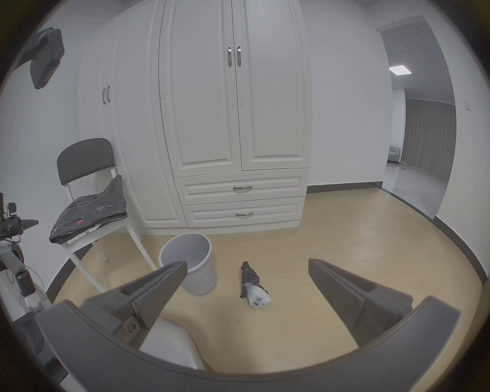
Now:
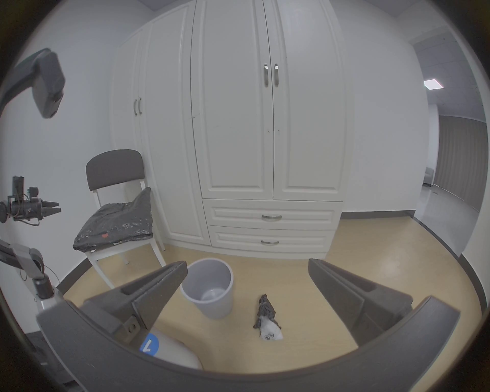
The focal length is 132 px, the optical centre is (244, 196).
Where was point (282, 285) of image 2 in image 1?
[262, 254]
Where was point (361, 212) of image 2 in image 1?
[330, 185]
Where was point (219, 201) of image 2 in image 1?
[191, 179]
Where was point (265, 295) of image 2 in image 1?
[246, 262]
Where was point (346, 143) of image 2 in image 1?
[306, 114]
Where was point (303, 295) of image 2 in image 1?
[284, 260]
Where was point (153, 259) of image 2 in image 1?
[132, 251]
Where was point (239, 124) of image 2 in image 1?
[205, 102]
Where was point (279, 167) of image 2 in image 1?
[245, 139]
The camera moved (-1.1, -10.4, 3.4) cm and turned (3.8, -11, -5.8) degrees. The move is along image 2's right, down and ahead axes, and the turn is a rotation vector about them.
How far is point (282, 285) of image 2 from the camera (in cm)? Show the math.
Match in image 1: (262, 254)
Lens distortion: too large to triangulate
Estimated depth ~ 65.3 cm
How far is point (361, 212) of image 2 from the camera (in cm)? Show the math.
Match in image 1: (330, 185)
Lens distortion: too large to triangulate
Estimated depth ~ 114.3 cm
